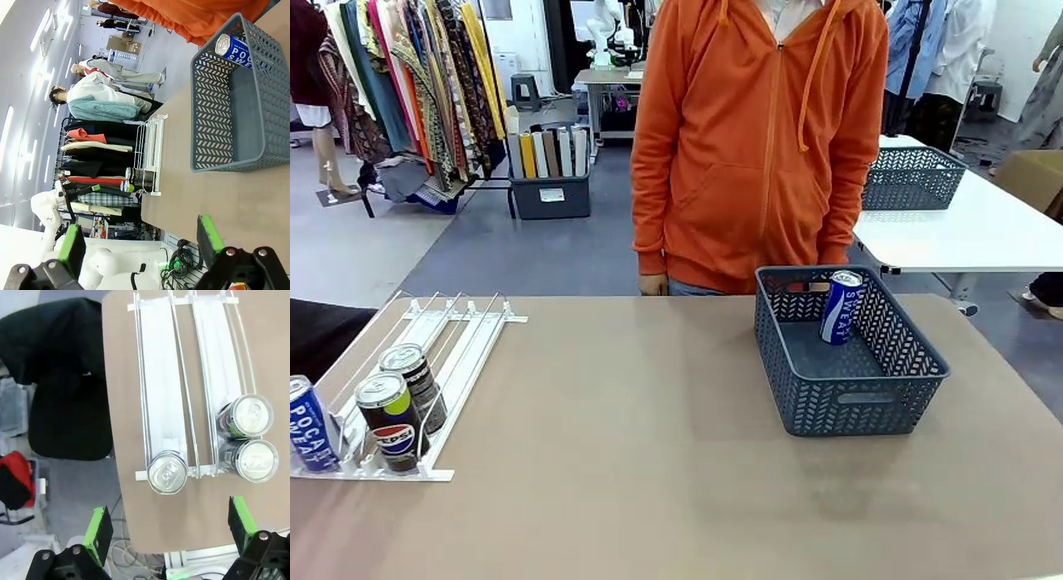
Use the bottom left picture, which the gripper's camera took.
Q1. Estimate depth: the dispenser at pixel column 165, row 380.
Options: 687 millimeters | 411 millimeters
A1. 411 millimeters

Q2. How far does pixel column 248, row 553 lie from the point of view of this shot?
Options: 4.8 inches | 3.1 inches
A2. 3.1 inches

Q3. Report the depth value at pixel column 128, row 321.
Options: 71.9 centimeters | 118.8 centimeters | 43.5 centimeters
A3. 43.5 centimeters

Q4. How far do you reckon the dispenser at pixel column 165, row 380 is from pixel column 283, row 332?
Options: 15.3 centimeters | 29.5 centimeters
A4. 29.5 centimeters

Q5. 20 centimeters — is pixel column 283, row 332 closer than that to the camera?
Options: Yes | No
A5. No

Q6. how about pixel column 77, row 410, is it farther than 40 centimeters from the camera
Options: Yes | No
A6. Yes

